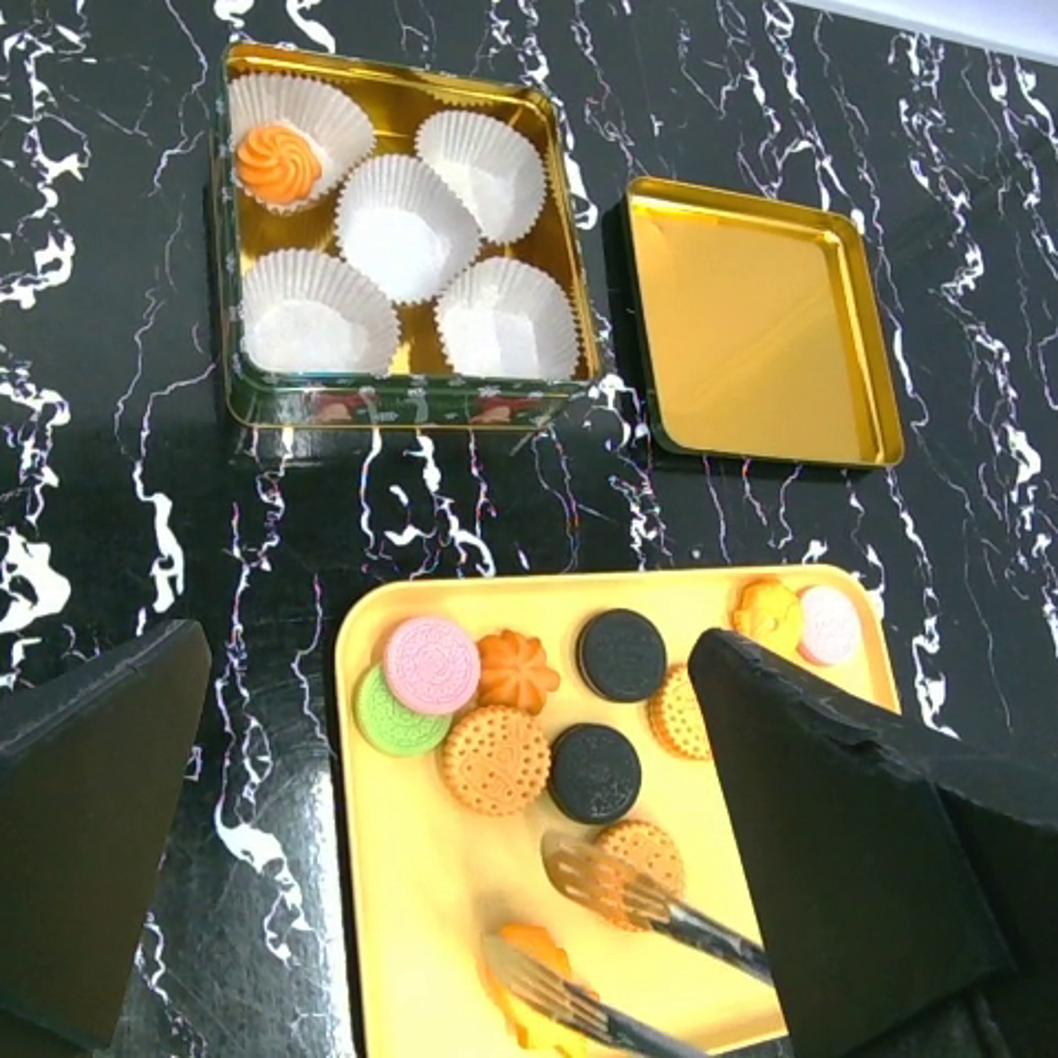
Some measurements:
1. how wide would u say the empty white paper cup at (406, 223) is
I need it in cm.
Looks like 6.7 cm.
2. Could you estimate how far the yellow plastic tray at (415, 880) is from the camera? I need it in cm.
The yellow plastic tray at (415, 880) sits about 36.6 cm away.
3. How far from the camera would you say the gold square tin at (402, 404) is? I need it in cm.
Estimated at 39.8 cm.
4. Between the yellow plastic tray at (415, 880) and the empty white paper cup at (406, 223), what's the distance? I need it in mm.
About 310 mm.
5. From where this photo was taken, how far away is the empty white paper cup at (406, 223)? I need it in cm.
Roughly 42.8 cm from the viewpoint.
